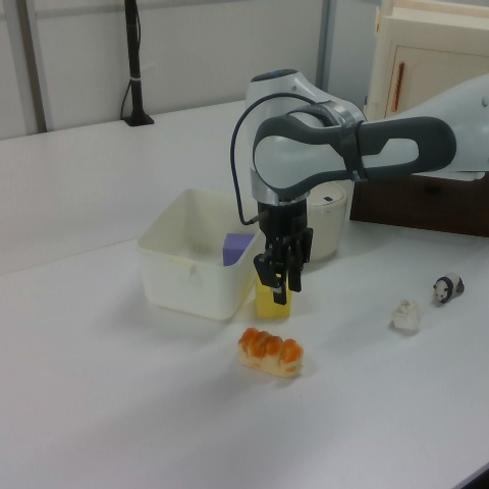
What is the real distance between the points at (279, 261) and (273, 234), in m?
0.051
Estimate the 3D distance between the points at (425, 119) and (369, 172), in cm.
8.7
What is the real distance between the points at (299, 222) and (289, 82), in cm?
20.8
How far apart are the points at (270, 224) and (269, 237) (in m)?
0.023
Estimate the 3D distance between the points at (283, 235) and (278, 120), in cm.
22.3
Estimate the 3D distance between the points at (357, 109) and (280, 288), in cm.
31.0
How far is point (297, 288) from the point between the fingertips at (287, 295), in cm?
2.2
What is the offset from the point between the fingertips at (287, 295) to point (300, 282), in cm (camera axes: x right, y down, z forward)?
2.0, -2.1, 0.3
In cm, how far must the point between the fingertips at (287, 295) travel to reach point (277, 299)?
3.3
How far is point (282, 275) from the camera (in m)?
0.961
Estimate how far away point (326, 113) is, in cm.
78.3
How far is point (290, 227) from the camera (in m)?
0.918
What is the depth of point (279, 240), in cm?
93.4
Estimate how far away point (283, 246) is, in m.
0.946
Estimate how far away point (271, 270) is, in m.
0.928
